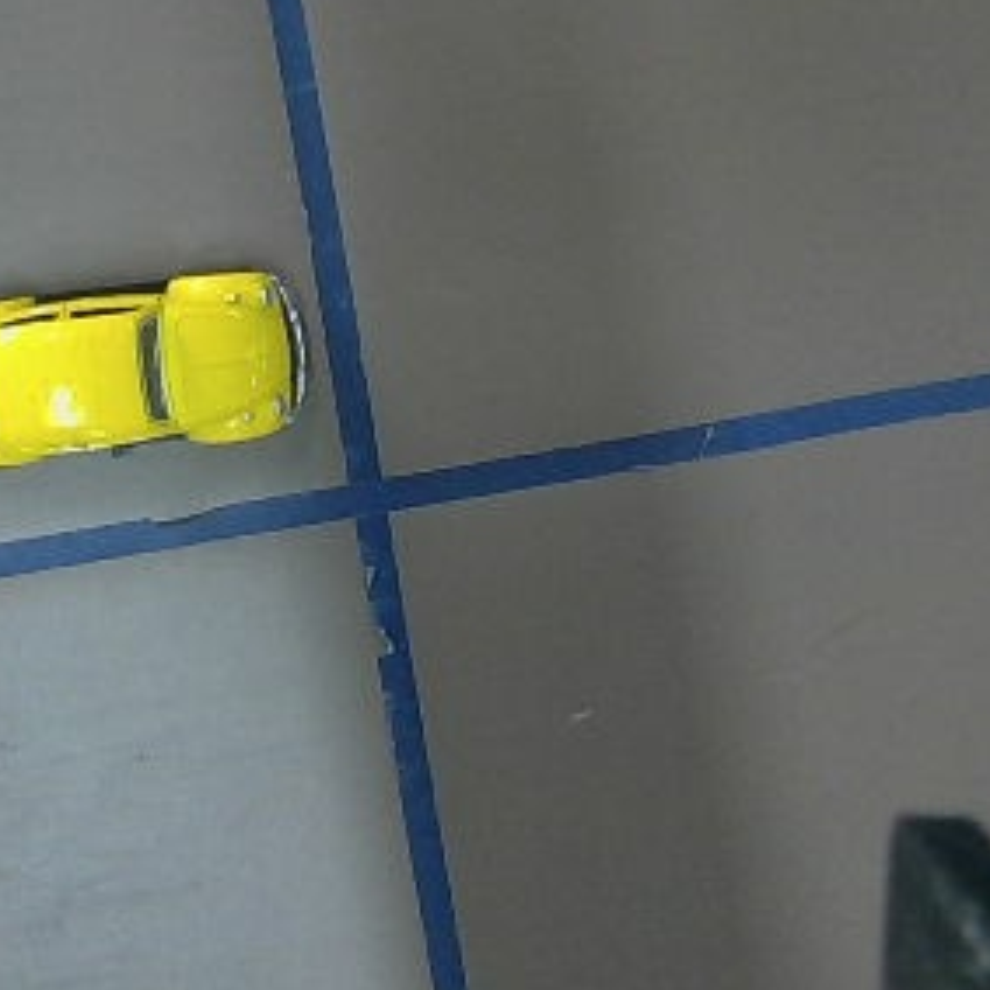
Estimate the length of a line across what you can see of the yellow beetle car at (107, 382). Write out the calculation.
Actual size: about 4.2 cm
Edges: (98, 296), (115, 449)
Size in pixels = sqrt((115 - 98)^2 + (449 - 296)^2) = 154 px
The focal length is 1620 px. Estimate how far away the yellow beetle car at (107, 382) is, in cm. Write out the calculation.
Depth = focal length * actual size / size in pixels = 1620 * 4.2 / 154 = 44.2 cm
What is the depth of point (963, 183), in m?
0.458
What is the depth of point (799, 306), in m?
0.460
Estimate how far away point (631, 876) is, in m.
0.470
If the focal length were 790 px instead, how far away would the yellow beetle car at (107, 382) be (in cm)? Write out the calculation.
Depth = focal length * actual size / size in pixels = 790 * 4.2 / 154 = 21.5 cm
